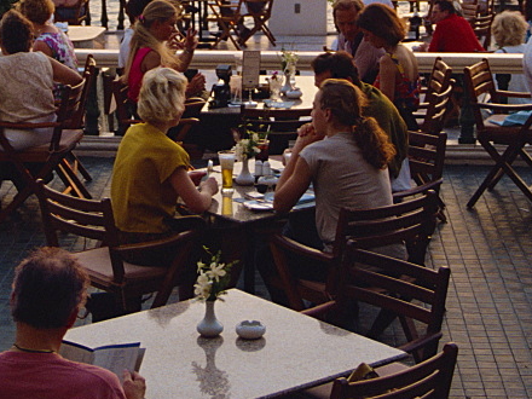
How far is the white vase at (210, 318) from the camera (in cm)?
358.6
